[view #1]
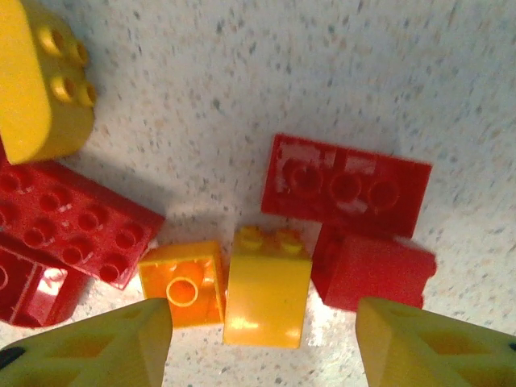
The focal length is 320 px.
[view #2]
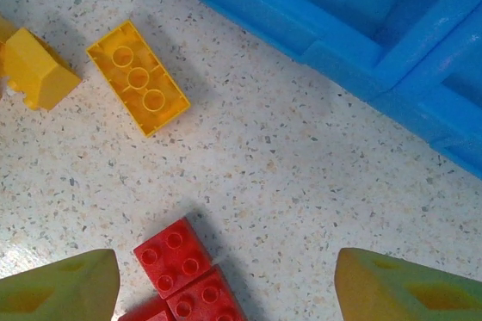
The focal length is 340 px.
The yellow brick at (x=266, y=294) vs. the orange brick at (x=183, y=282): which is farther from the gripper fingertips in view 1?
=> The orange brick
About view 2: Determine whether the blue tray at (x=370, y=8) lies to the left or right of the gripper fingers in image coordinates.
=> Right
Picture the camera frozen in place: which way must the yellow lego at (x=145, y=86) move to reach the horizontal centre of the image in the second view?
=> Right
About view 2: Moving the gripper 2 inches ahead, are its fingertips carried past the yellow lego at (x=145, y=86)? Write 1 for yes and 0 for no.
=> 0
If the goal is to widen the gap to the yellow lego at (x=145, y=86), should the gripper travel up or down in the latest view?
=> Down
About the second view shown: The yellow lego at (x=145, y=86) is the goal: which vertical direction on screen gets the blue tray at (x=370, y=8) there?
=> Down
